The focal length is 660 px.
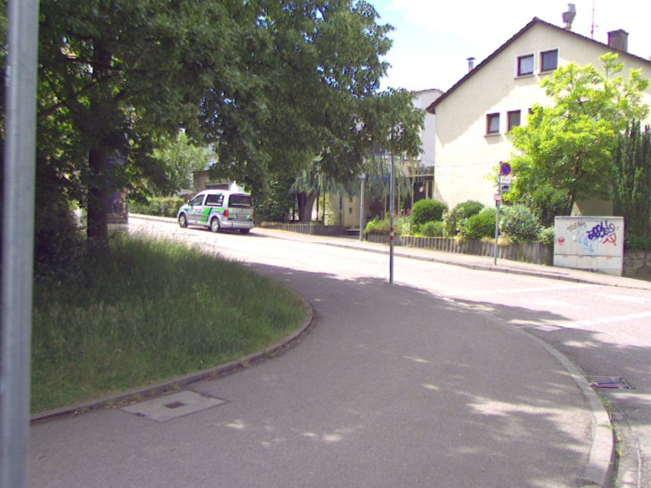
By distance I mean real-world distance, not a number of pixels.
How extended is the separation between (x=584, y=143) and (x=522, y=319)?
1393cm

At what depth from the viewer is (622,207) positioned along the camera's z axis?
22165 mm

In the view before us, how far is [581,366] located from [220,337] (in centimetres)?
430

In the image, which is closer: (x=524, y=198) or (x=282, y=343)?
(x=282, y=343)

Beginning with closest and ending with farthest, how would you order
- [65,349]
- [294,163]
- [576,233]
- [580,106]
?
1. [65,349]
2. [294,163]
3. [576,233]
4. [580,106]

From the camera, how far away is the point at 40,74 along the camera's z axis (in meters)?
1.73

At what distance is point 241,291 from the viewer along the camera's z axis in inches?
385

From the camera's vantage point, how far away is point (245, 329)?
777 cm

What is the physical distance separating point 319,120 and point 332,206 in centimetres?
2578

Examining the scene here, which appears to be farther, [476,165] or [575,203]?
[476,165]

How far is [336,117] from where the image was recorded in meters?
10.5

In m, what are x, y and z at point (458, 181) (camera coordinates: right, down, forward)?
(6.15, -2.81, 31.55)

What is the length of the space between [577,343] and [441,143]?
77.1 feet

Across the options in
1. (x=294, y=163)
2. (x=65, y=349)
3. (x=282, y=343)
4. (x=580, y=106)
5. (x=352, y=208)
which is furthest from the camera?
(x=352, y=208)

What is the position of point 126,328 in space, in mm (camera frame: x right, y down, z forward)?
(-2112, 862, 6897)

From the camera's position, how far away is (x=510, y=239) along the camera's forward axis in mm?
23138

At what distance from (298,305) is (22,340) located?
172 inches

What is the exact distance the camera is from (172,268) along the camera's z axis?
37.1ft

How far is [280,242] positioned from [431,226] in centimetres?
622

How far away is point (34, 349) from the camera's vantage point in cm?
642

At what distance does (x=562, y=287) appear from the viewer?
16834 mm

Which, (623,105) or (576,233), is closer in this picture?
(576,233)

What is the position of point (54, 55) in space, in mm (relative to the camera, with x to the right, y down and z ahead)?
(-721, -481, 1720)
